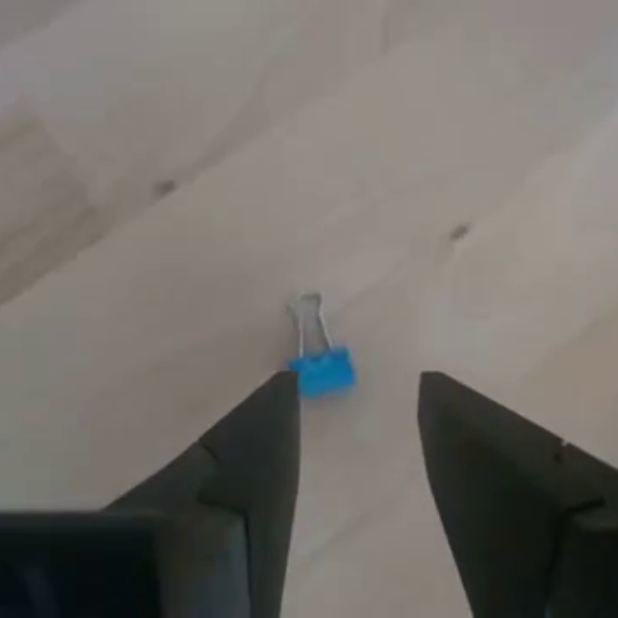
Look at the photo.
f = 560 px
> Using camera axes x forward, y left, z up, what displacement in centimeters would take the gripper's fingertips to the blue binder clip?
(2.5, 0.4, 0.4)
